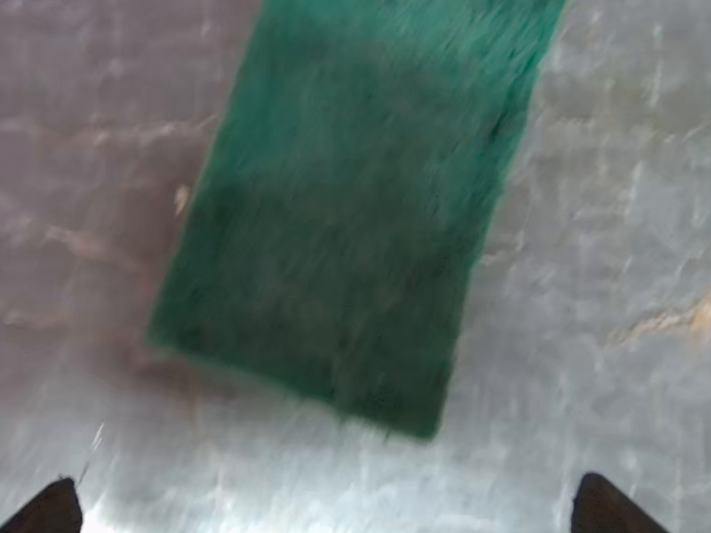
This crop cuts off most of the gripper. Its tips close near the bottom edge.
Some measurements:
- Along the line the hand is pointing, how far ahead of the fingertips does the green sponge at pixel x=378, y=111 lie?
A: 52 millimeters
B: 111 millimeters
C: 76 millimeters
D: 161 millimeters
- A
- Where is the green sponge at pixel x=378, y=111 left-right relative to the gripper fingers, and how far in mm? No need to be exact.
- Right: 14 millimeters
- Gripper frame: the green sponge at pixel x=378, y=111's up/down offset from the tool axis?
A: down: 57 millimeters
B: up: 57 millimeters
- B
